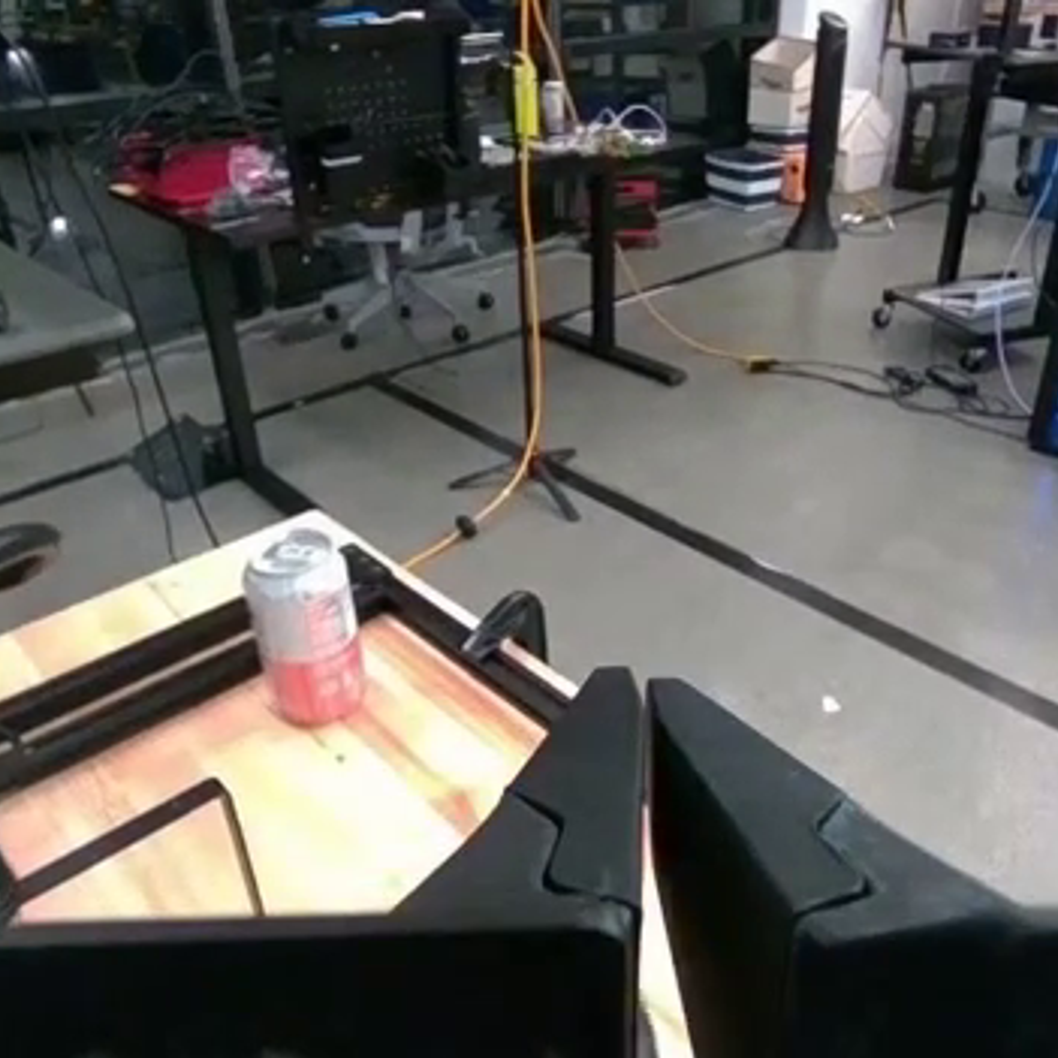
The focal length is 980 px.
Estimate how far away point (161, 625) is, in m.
0.755
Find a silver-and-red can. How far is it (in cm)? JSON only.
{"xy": [293, 577], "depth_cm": 60.1}
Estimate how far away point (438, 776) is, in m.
0.617
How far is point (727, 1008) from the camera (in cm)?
7.3
